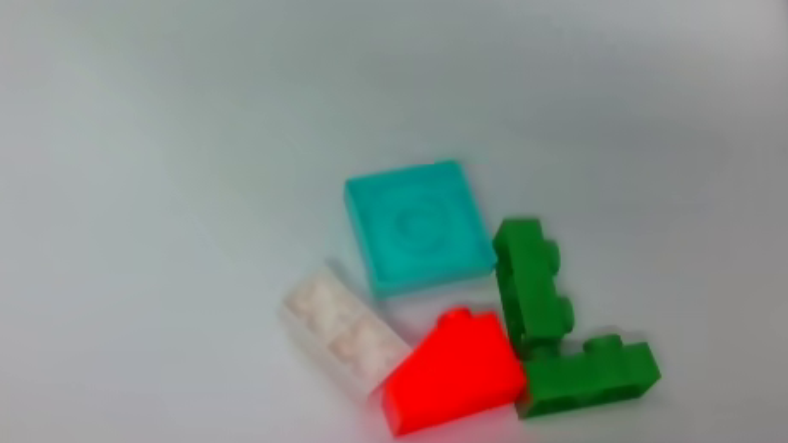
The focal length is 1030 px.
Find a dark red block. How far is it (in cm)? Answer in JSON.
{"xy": [465, 372], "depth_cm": 24.1}
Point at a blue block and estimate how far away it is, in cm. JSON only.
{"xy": [419, 230], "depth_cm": 26.4}
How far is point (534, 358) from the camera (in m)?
0.25
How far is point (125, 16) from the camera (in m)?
0.31
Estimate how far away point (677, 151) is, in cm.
29.3
